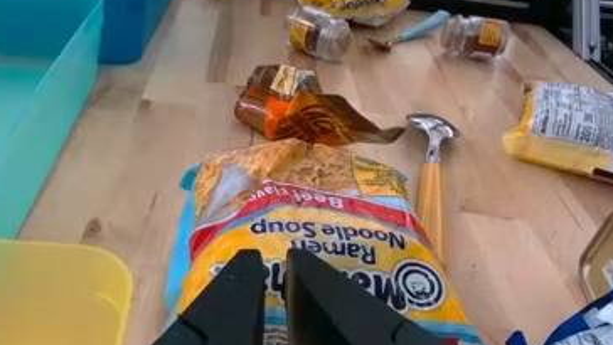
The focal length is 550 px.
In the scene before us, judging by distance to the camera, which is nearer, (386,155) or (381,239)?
(381,239)

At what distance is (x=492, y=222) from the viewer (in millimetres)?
355

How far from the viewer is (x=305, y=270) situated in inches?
3.73

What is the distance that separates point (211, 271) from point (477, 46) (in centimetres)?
45.9

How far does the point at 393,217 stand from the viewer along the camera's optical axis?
26.0 centimetres

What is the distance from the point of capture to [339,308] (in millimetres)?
79

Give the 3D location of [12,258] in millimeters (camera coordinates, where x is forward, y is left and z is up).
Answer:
(182, 105, -31)

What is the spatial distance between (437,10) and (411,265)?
1.811ft

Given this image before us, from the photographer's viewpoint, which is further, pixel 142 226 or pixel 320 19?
pixel 320 19

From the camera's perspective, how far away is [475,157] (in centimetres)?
42.2

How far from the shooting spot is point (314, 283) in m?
0.089

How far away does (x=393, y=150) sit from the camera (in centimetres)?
40.8

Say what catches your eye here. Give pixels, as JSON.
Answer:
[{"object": "ramen packet", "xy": [315, 246]}]

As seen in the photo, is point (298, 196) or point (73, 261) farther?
point (298, 196)

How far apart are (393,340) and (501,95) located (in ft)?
1.634

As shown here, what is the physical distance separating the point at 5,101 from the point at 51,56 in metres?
0.064

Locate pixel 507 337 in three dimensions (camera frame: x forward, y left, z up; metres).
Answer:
(0.276, -0.095, -0.079)

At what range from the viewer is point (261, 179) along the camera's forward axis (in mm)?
252
